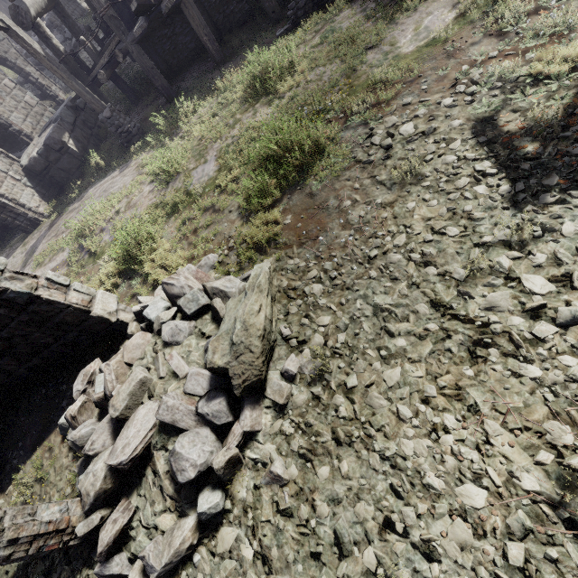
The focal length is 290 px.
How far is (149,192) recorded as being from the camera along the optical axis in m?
8.09

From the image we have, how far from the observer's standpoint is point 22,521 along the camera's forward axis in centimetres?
353

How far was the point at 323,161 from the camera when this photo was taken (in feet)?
17.8

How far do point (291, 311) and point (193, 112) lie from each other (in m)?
8.42

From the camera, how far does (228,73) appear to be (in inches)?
386

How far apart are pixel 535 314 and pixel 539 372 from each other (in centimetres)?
59

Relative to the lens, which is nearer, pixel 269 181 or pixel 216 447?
pixel 216 447

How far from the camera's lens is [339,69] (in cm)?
637

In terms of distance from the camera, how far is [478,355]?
3055 mm

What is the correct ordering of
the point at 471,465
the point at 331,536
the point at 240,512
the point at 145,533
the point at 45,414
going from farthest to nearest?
the point at 45,414 > the point at 145,533 > the point at 240,512 > the point at 331,536 > the point at 471,465

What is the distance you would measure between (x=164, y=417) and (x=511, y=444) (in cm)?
379

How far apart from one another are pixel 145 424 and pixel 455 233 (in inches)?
188

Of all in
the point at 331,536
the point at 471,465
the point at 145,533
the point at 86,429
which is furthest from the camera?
the point at 86,429

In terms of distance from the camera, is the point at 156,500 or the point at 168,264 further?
the point at 168,264

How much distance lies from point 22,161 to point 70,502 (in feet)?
44.8

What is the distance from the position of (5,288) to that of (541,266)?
7.07 m

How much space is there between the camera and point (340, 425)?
11.1 ft

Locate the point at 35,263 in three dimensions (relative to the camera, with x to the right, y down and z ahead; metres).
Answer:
(-8.15, -0.83, 9.30)

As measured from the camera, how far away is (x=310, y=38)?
310 inches

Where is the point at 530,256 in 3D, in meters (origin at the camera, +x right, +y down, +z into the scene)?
(2.67, -0.35, 3.20)

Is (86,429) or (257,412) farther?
(86,429)

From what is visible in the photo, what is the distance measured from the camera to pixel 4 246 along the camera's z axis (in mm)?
12062

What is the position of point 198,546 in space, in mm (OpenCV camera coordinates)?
(-1112, 3159, 3541)
